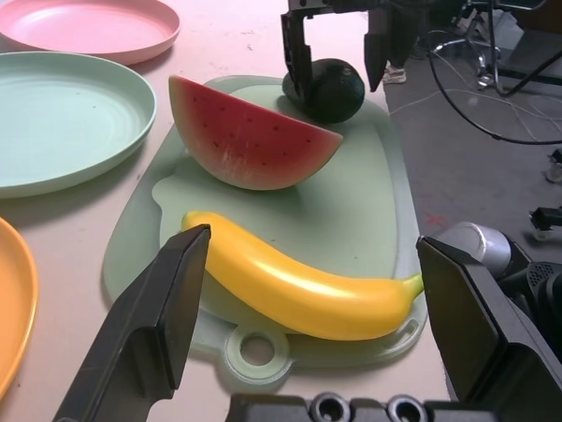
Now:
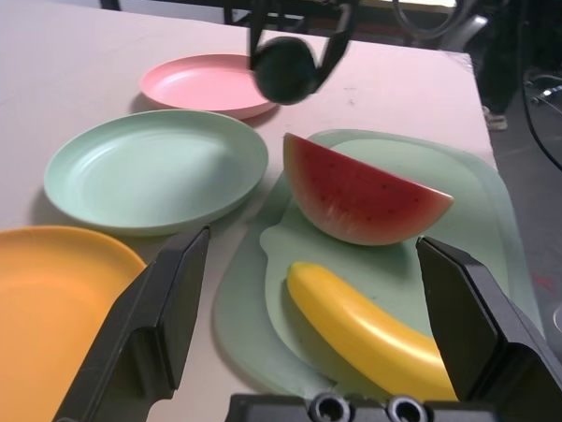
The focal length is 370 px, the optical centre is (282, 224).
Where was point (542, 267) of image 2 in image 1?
[437, 208]
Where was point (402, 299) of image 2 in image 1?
[299, 240]
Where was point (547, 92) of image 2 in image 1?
[439, 46]
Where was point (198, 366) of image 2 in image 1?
[88, 328]
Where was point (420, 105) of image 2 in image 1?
[318, 51]
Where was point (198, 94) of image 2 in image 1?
[74, 34]
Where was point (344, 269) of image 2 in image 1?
[242, 216]
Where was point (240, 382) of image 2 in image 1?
hidden
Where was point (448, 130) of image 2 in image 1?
hidden
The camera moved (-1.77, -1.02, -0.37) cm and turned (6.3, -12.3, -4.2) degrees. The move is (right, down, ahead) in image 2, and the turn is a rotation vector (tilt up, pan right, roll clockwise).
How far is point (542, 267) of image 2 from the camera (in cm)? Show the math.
Same point in image 1: (437, 208)
Lens distortion: small
Without the rotation = (437, 208) rotated by (-6.3, 12.3, 4.2) degrees = (541, 265)
Shift in y = 265 - 267 = -2 px, too small to triangulate
Estimated depth: about 141.0 cm
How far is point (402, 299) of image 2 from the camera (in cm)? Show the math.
Same point in image 1: (299, 240)
Lens distortion: small
Without the rotation = (299, 240) rotated by (-6.3, 12.3, 4.2) degrees = (378, 287)
Shift in x = 378 - 402 = -24 px
Pixels from centre = 378 - 282 = 96 px
Depth = (focal length * move right - pixels from centre * move ahead) / shift = (370 * (-1.77) - 96 * (-0.37)) / (-24) = (-654.9 - (-35.52)) / (-24) = -619.38 / (-24) = 25.8 cm
